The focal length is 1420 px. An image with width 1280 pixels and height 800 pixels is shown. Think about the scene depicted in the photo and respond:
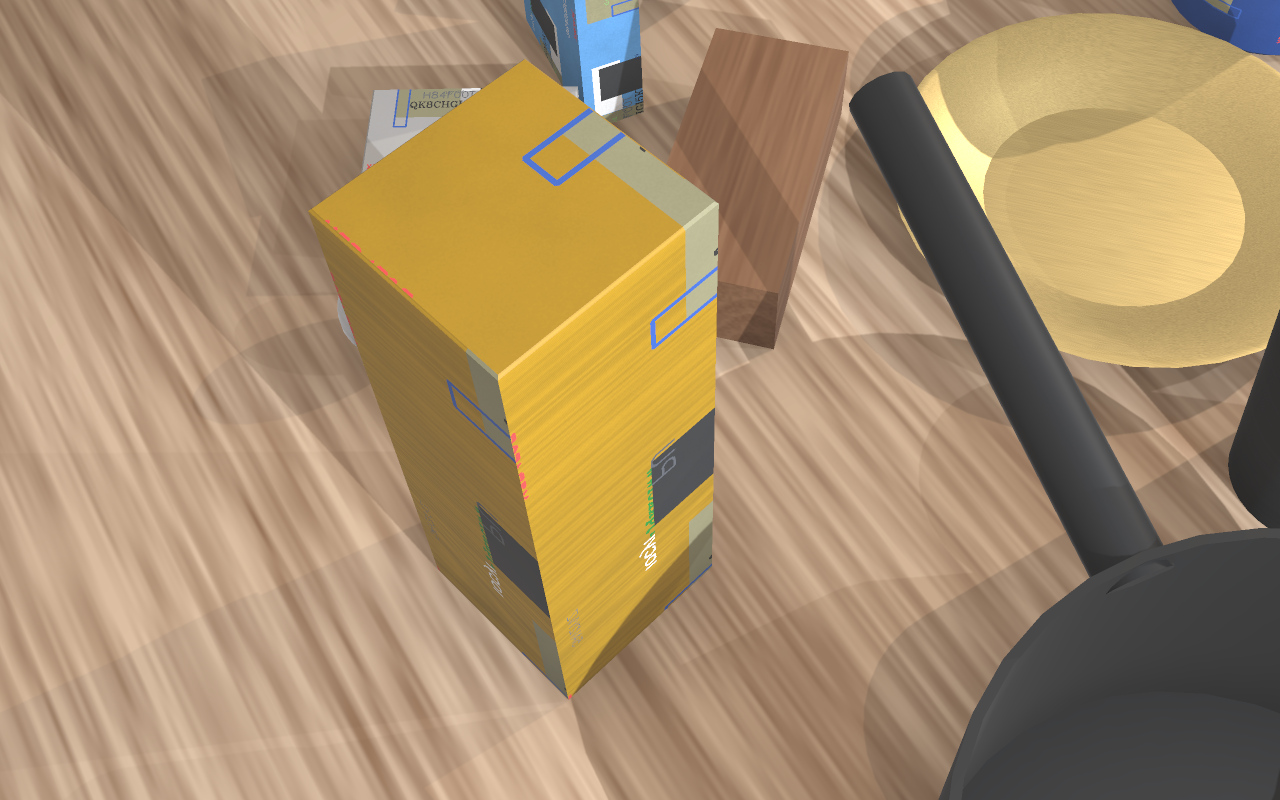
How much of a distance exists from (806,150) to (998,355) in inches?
7.23

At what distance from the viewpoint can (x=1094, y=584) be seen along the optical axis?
0.384 metres

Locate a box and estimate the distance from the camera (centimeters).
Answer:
[541, 361], 32.7 centimeters

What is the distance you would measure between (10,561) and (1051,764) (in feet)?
1.248

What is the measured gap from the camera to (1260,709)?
0.478 m

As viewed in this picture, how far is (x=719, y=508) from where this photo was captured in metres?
0.529

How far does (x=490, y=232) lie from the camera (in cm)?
33.9

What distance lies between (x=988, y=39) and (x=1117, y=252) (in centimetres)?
11.5

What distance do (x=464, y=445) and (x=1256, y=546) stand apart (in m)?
0.220

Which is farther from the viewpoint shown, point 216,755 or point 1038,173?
point 1038,173

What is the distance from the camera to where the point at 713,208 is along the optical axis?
34.2 centimetres

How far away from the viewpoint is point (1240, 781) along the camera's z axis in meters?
0.465

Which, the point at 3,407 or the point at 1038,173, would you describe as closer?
the point at 3,407

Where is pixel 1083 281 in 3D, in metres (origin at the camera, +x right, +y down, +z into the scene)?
(0.180, -0.048, 0.574)

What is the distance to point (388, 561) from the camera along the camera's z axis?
0.523 metres

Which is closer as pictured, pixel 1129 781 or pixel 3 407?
pixel 1129 781

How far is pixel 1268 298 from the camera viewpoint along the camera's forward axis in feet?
1.820

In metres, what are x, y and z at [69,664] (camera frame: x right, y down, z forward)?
(-0.203, 0.094, 0.505)
